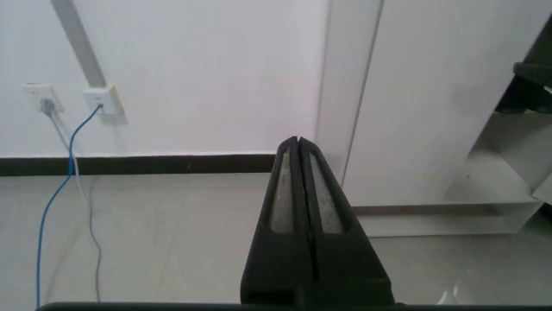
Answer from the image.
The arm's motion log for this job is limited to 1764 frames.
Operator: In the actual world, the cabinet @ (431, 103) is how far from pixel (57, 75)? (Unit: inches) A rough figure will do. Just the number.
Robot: 28
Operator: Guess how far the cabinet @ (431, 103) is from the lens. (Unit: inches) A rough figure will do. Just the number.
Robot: 16
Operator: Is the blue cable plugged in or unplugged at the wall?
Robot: plugged in
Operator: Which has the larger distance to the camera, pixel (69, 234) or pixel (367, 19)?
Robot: pixel (69, 234)
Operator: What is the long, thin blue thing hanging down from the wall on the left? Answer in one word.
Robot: cable
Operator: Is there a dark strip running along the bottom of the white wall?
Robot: Yes, a dark strip runs along the base of the wall.
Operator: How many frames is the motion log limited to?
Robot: 1764 frames
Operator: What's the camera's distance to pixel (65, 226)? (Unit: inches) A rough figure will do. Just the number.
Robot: 26
